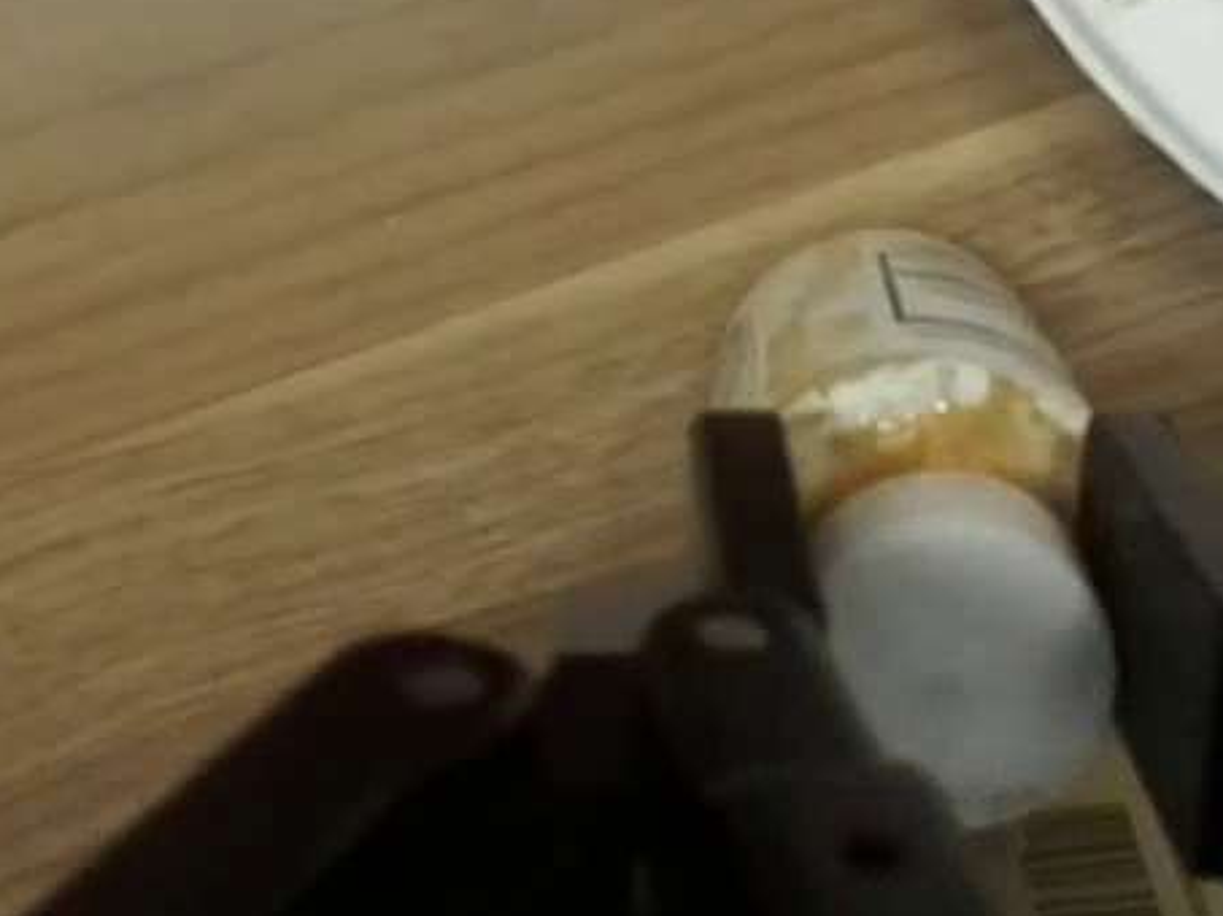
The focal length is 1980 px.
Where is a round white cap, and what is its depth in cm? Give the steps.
Pixel: (965, 617)
Opposite edges: (898, 478), (1042, 802)
Size in the image = √((1042 − 898)² + (802 − 478)²) = 355 px
Real size ≈ 2.8 cm
Distance = focal length × real size ÷ size in the image = 1980 × 2.8 ÷ 355 = 15.6 cm
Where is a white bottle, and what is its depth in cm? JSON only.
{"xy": [881, 347], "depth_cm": 18.0}
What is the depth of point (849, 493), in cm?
16.8
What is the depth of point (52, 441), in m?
0.27
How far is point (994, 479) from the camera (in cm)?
16.5
